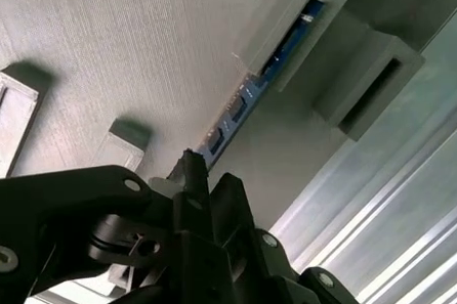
Edge to edge, how wide is the grey holder block at (x=384, y=64), in m? Answer in JSON.
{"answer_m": 0.021}
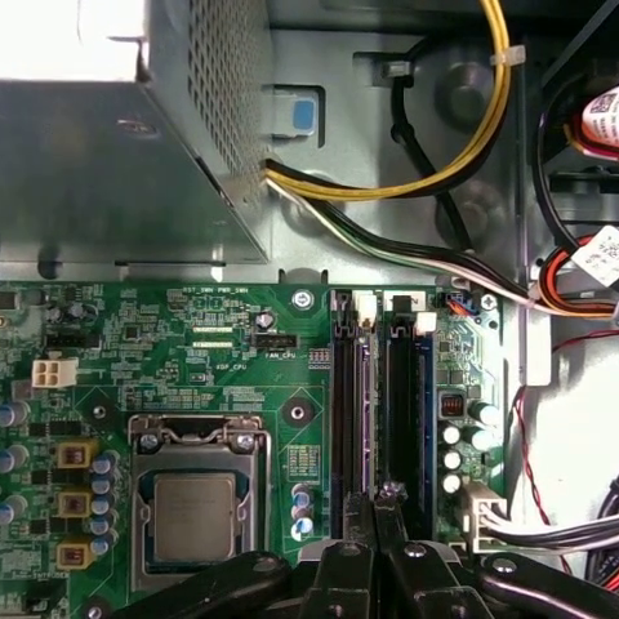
Edge to edge, how wide is the square silver processor at (x=194, y=506), in m? Answer in JSON.
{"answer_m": 0.029}
